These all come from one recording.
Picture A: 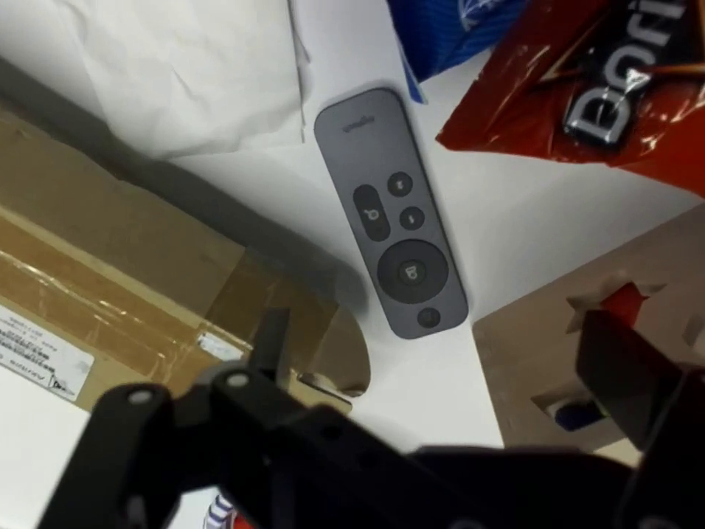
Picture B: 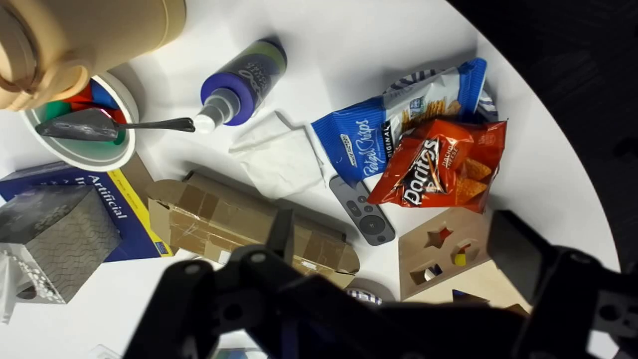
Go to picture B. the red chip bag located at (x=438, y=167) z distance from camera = 408 mm
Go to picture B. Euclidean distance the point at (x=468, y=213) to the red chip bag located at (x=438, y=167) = 121 mm
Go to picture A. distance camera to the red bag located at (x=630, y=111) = 198 mm
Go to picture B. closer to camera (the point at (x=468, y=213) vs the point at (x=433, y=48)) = the point at (x=433, y=48)
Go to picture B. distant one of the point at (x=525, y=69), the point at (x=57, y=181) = the point at (x=525, y=69)
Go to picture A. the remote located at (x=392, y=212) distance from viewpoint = 289 mm
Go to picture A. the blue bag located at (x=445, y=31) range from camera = 206 mm
